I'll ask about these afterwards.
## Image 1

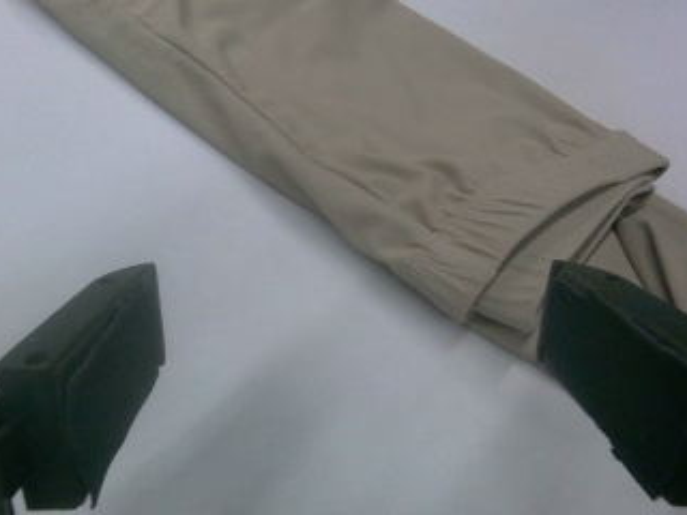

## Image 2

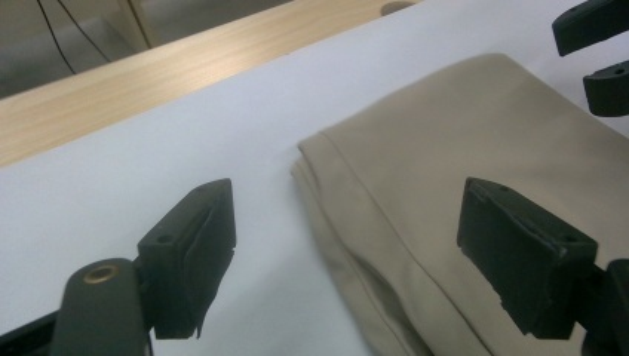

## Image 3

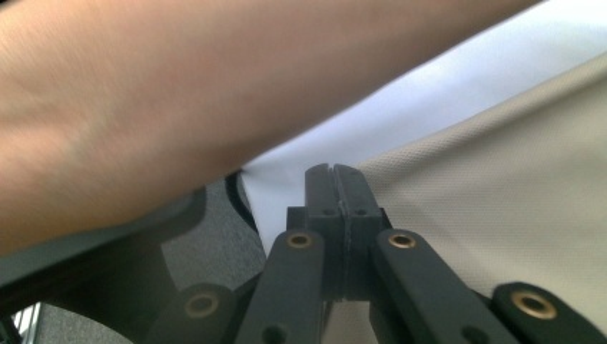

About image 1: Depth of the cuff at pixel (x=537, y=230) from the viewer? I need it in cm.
Roughly 18.0 cm.
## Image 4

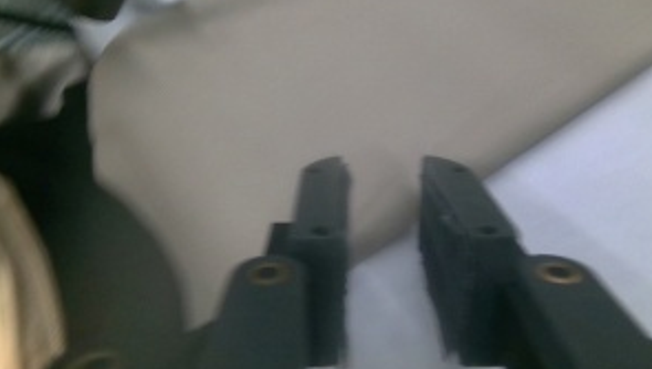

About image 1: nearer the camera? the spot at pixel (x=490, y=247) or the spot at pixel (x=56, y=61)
The spot at pixel (x=490, y=247) is in front.
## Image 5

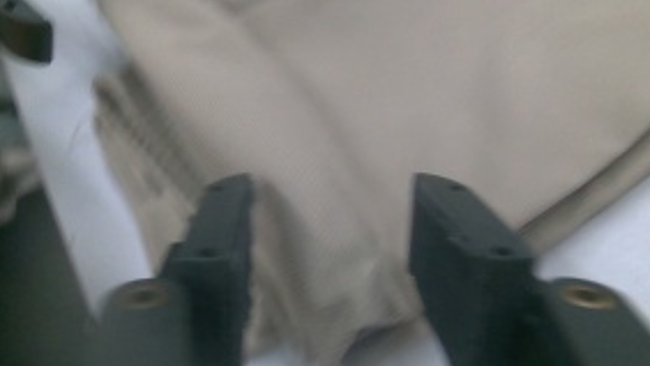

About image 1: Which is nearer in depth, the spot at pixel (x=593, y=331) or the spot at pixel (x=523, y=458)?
The nearer one is the spot at pixel (x=593, y=331).
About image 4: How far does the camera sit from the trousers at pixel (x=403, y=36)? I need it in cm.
The depth is 14.7 cm.
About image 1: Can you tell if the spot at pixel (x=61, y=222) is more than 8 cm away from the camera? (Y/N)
Y
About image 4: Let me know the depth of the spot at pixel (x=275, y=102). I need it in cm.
I'd estimate 14.7 cm.
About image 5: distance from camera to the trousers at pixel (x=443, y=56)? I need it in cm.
The trousers at pixel (x=443, y=56) sits about 19.0 cm away.
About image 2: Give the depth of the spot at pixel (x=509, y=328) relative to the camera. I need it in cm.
I'd estimate 12.7 cm.
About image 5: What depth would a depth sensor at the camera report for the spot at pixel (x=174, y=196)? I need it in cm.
17.3 cm.
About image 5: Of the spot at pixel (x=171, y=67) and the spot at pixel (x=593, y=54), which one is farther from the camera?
The spot at pixel (x=593, y=54) is deeper.
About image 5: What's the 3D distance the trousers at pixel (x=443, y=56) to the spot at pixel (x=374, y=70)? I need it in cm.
About 2.6 cm, straight-line.
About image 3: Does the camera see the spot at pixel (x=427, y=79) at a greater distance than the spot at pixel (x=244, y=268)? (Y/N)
N
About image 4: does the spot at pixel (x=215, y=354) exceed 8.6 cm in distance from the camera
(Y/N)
N
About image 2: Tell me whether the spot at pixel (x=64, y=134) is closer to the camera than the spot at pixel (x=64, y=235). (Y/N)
N
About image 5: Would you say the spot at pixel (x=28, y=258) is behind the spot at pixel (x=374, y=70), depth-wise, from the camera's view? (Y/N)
Y
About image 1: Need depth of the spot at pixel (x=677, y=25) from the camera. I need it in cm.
36.8 cm, roughly.
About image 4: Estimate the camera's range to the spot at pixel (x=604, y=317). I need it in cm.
6.0 cm.
